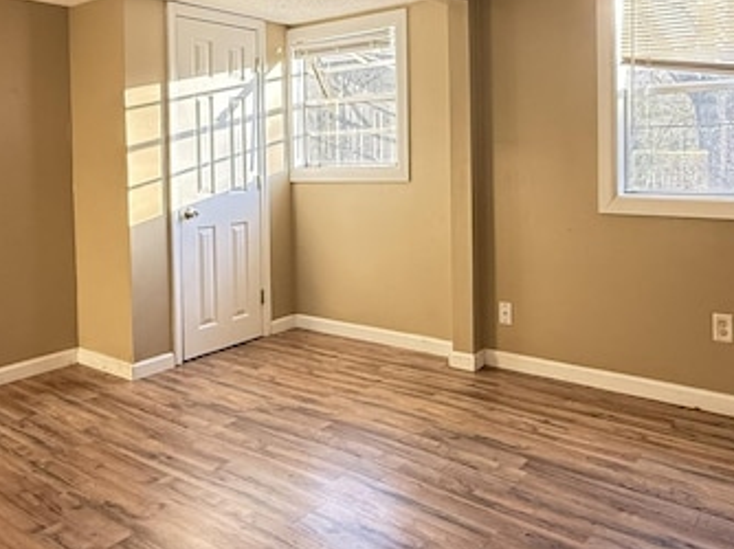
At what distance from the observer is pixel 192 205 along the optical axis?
13.5 ft

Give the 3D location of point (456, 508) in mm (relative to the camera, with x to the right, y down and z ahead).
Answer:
(321, 817, 2481)

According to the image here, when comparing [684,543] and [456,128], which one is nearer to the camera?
[684,543]

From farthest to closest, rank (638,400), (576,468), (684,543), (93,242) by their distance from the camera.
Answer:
(93,242), (638,400), (576,468), (684,543)

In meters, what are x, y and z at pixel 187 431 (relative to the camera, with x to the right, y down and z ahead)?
(-0.83, 0.71, 3.20)

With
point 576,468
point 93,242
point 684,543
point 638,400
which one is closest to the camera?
point 684,543

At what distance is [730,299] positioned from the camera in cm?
303

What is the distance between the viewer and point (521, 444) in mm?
2932

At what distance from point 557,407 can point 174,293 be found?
2318mm

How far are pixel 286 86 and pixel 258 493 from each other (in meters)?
3.01

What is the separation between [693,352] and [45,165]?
3789 mm

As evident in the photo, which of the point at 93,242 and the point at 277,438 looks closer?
the point at 277,438

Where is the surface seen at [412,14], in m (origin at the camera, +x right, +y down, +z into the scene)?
(0.29, -1.67, 3.95)

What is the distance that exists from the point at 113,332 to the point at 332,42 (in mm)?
2373

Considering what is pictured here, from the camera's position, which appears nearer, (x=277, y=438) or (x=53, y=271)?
(x=277, y=438)

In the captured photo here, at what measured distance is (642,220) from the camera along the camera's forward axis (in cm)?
319

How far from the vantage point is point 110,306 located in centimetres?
402

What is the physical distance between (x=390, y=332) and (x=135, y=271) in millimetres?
1676

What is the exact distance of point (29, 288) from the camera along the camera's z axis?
4018mm

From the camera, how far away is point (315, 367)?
13.3ft

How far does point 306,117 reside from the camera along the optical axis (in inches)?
184

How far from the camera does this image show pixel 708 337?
313cm

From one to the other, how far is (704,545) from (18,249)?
3738 millimetres
